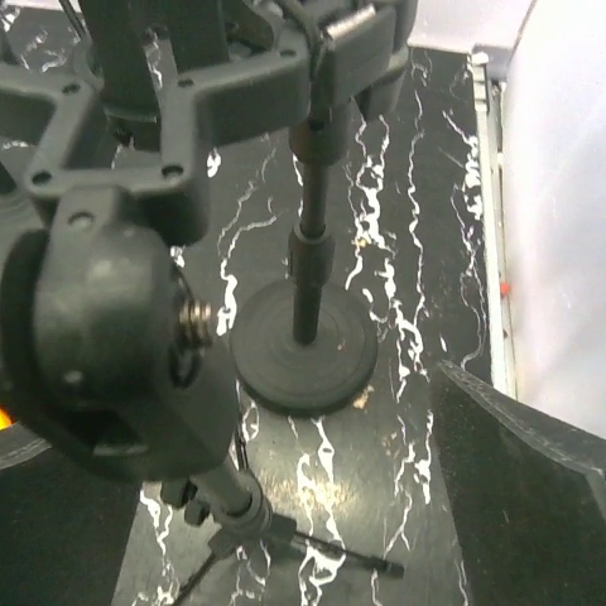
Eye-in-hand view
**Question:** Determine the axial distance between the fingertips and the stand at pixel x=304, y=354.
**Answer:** It's 125 millimetres.

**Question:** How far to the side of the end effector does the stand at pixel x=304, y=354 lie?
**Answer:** Something like 6 millimetres right.

